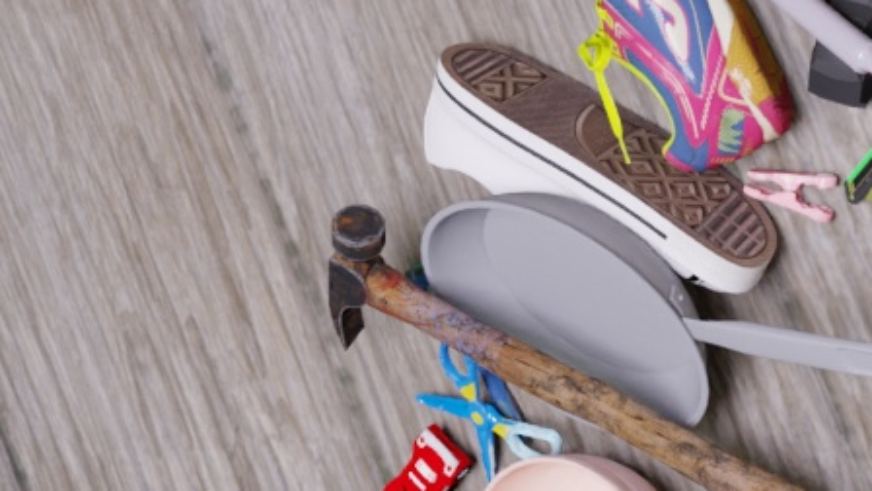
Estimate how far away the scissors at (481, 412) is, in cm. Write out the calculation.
Opposite edges: (440, 344), (558, 454)
Actual span across the line of sight ~ 10.5 cm
Span in pixels = sqrt((558 - 440)**2 + (454 - 344)**2) = 161 px
Focal length ~ 1790 px
Distance from the camera = focal length * actual span / span in pixels = 1790 * 10.5 / 161 = 116.7 cm
